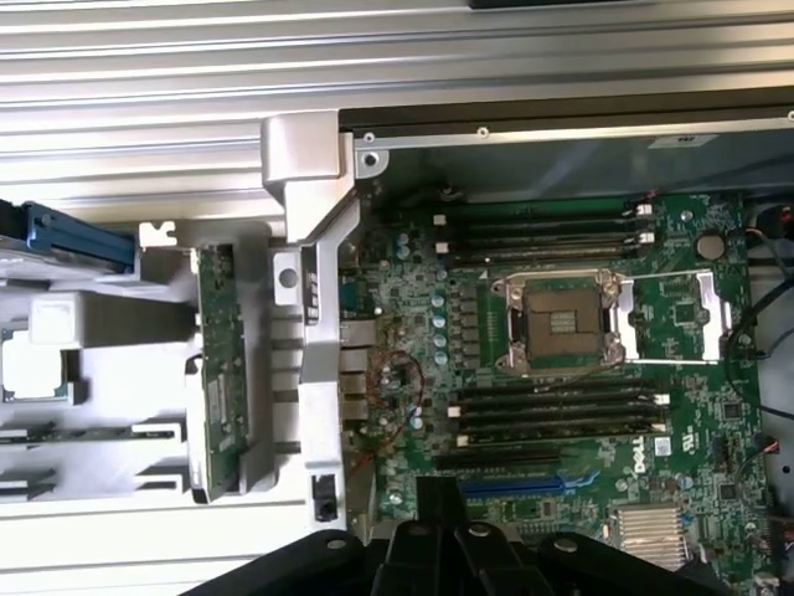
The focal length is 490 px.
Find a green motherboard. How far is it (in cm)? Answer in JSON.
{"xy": [563, 325], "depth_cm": 35.8}
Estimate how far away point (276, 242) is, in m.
0.38
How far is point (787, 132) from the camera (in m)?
0.22
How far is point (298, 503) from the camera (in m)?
0.38
